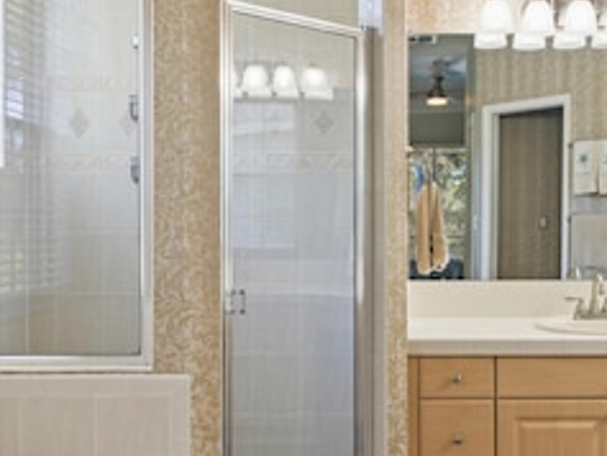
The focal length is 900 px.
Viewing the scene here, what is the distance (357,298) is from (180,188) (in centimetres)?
82

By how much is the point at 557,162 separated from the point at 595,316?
61cm

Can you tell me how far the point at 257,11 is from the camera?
2.68 m

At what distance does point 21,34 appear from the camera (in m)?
2.52

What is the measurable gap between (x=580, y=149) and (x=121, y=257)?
6.14ft

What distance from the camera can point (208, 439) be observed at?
8.15 ft

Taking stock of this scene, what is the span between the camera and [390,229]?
9.74ft

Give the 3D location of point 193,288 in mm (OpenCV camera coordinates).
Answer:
(-283, 158, 2440)

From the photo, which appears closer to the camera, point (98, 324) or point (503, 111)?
point (98, 324)

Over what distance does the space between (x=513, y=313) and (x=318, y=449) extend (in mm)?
1047

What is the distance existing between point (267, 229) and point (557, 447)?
1.23 metres

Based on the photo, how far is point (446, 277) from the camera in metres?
3.49

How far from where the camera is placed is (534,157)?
3.42 metres

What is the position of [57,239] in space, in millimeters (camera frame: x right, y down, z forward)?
(-649, 29, 2513)

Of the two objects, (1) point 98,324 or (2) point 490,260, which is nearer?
(1) point 98,324

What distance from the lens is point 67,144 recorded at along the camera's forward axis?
2.51 metres

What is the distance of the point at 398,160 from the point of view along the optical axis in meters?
3.00

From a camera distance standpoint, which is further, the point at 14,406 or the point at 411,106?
the point at 411,106

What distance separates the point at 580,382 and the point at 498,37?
1385mm

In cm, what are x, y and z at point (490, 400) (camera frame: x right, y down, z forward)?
(64, 59, 301)

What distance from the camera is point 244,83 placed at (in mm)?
2700
